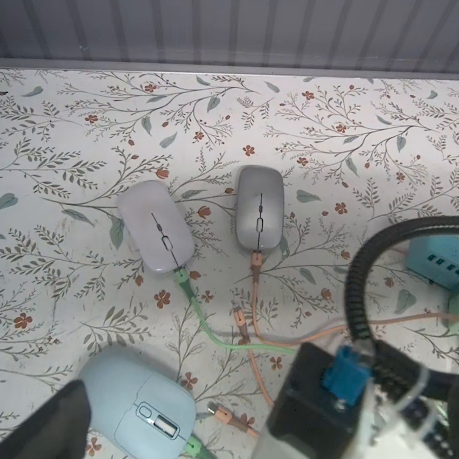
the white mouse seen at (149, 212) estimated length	4.1 inches.
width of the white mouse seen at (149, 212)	2.1 inches.
